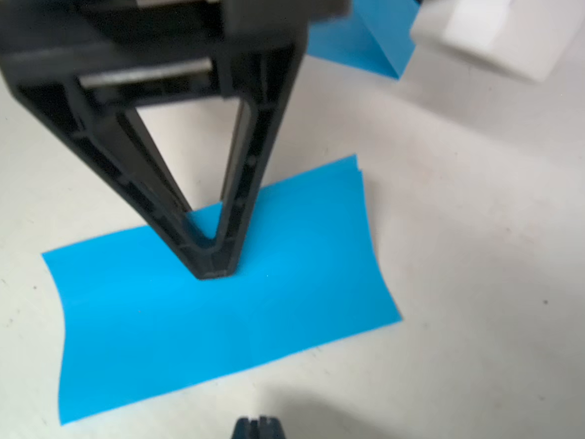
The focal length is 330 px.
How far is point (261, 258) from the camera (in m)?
0.131
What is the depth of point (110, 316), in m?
0.127
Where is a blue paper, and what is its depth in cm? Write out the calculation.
Location: (163, 330)
Edges: (66, 336), (370, 240)
Span in the image = √((370 − 66)² + (336 − 240)²) = 319 px
True span ≈ 12.1 cm
Depth = focal length × true span / span in the image = 330 × 12.1 / 319 = 12.5 cm
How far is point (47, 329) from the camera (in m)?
0.127
